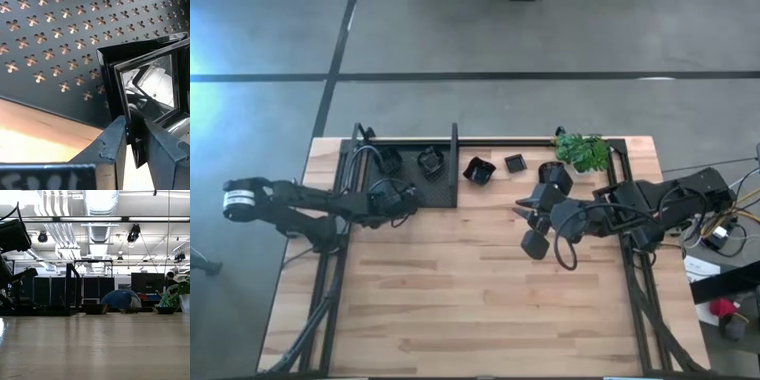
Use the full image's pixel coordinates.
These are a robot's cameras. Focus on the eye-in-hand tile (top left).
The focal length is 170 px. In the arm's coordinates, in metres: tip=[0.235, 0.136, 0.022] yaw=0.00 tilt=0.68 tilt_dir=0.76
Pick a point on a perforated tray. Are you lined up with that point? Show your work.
Perforated tray: pixel (27, 47)
Spot straight below the gripper: (118, 124)
Gap right in the picture ≈ -0.063 m
Gap up in the picture ≈ 0.048 m
Picture right, in the arm's axes = (cos(yaw), sin(yaw)) = (cos(0.00), sin(0.00)) = (1.000, 0.000)
Picture up, in the arm's axes = (-sin(yaw), cos(yaw)) = (0.000, 1.000)
Move = gap right × picture right + gap up × picture up = -0.063 × (1.000, 0.000) + 0.048 × (0.000, 1.000) = (-0.063, 0.048) m
Target = tip + move = (0.235, 0.136) + (-0.063, 0.048) = (0.172, 0.184) m
Length of the move = √((-0.063)² + 0.048²) = 0.079 m
Lined up (within 0.02 m)? 0.079 ≥ 0.02, so no
